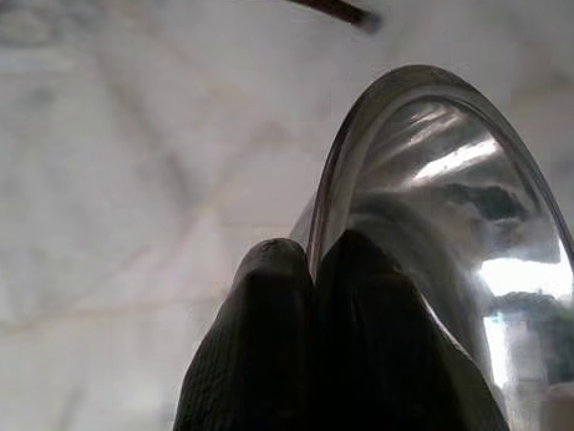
Find the depth of point (187,272). Answer in a sentence.
=> The camera sees point (187,272) at a depth of 77.2 centimeters.
Say the depth of point (57,37). Answer in a sentence.
=> The image puts point (57,37) at a depth of 82.0 centimeters.
how far away is point (121,303) from the camera in this shot
Answer in a sentence.
=> The camera sees point (121,303) at a depth of 79.1 centimeters.
Along the viewing direction, how far away is point (97,216)? Answer in a sentence.
=> In camera coordinates, point (97,216) has a depth of 80.3 centimeters.
Give me the range from the camera to point (146,318). Answer in a sentence.
=> The camera sees point (146,318) at a depth of 78.2 centimeters.
Estimate the distance that separates point (187,272) and point (57,37). Answer in a sentence.
=> The Euclidean distance from point (187,272) to point (57,37) measures 44.4 centimeters.
